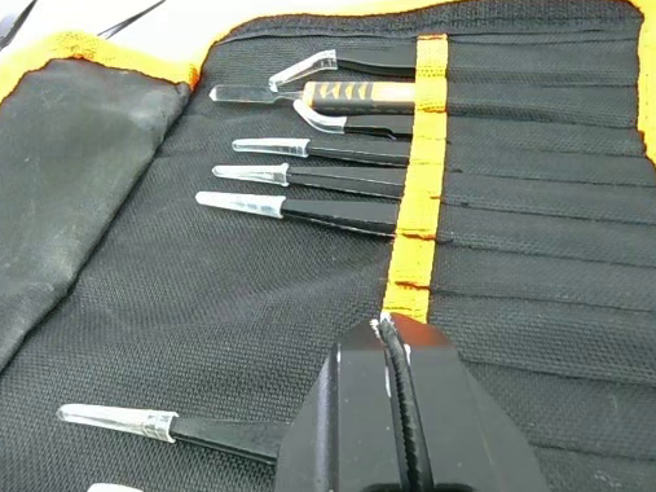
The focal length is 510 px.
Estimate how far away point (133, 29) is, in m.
0.250
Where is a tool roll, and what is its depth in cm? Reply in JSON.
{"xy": [83, 282], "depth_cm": 13.2}
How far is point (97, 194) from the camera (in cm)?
15.0
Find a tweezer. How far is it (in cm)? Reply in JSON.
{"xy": [397, 61], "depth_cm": 16.9}
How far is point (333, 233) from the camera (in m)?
0.134
